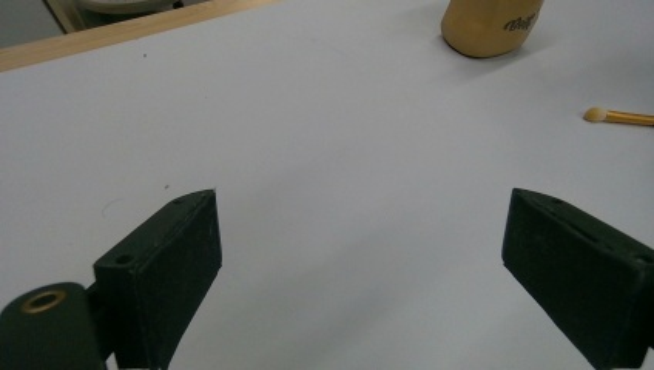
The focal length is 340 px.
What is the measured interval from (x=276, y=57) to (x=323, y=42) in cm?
5.3

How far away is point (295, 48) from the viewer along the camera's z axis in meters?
0.329

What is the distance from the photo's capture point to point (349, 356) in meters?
0.158

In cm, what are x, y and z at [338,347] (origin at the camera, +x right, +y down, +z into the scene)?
(0.5, 7.8, 16.1)

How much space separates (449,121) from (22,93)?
1.175ft

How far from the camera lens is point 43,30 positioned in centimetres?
107.5

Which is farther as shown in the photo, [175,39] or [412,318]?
[175,39]

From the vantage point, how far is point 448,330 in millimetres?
166

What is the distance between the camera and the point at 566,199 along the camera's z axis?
217mm

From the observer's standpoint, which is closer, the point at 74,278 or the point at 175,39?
the point at 74,278

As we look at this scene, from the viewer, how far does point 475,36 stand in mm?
302

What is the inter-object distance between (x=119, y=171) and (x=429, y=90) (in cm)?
25.0

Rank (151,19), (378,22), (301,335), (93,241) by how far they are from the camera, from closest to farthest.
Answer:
(301,335) → (93,241) → (378,22) → (151,19)

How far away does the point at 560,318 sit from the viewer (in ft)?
0.254

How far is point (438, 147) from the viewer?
245mm

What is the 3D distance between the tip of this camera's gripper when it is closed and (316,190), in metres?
0.108

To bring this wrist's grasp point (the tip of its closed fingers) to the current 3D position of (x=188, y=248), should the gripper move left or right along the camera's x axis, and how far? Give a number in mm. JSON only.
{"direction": "left", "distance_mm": 42}

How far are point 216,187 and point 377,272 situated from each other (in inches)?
4.61

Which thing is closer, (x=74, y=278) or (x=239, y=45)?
(x=74, y=278)

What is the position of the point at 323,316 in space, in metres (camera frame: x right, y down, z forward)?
(-0.002, 0.067, 0.170)

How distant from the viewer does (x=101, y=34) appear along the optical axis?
385 millimetres

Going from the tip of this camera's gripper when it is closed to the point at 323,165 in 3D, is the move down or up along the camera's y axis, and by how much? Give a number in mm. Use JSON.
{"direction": "up", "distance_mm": 21}

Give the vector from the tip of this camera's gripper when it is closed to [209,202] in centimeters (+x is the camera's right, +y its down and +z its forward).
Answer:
(-4.1, -0.3, -2.4)

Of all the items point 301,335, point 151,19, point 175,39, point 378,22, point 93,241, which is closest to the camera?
point 301,335

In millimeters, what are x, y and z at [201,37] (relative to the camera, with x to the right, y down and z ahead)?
(-130, -152, 342)

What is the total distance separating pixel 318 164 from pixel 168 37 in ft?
0.767

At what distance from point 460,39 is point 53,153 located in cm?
35.0
